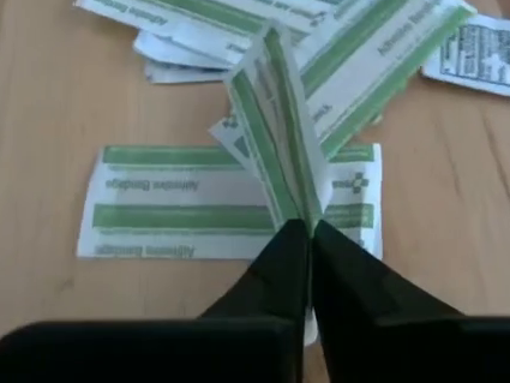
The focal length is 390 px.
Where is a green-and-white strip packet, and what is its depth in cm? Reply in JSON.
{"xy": [393, 22], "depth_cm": 13.0}
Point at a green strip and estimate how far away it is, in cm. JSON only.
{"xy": [369, 108], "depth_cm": 12.1}
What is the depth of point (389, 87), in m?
0.122
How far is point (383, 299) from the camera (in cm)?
6.3
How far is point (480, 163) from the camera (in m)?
0.117
